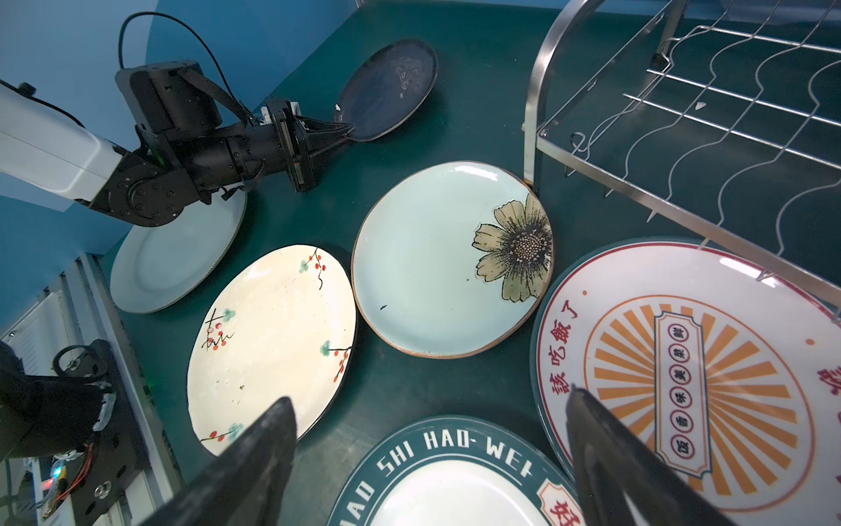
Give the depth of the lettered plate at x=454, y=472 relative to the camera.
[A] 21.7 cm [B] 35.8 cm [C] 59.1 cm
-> A
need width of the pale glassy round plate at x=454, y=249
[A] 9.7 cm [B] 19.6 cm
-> B
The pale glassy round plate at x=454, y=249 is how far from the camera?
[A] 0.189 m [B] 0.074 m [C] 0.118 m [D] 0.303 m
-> D
